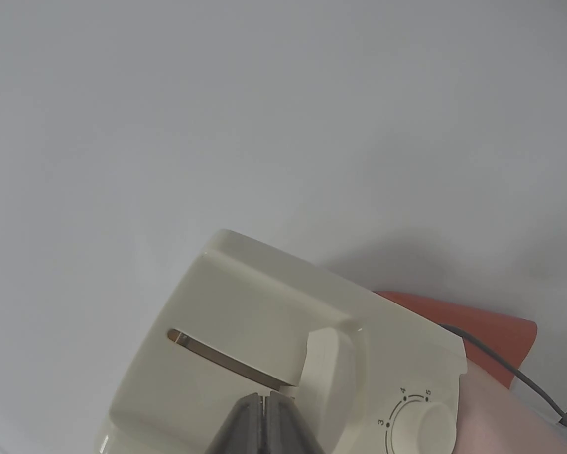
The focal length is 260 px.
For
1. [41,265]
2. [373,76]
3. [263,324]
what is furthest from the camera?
[41,265]

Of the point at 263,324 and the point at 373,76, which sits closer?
the point at 263,324

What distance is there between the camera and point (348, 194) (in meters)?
0.258

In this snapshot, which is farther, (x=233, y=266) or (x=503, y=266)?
(x=503, y=266)

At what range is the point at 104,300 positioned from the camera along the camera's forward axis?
28.3cm

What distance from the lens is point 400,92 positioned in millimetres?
237

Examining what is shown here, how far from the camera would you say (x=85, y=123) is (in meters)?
0.246

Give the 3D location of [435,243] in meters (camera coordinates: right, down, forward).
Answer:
(0.168, 0.014, 0.265)

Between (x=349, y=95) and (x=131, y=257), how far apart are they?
0.292 m

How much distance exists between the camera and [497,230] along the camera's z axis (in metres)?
0.258

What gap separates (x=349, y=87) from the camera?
23.8cm

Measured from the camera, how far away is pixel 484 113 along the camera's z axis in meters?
0.236

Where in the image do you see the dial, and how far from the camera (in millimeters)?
[423, 434], 77 millimeters

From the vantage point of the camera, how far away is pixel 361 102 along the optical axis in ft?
0.789

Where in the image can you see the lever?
(331, 373)

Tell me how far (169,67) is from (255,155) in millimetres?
132

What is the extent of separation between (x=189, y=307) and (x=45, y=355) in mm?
479

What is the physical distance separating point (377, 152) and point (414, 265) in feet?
0.420

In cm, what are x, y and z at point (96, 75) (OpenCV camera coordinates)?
(-20.8, -18.3, 23.7)
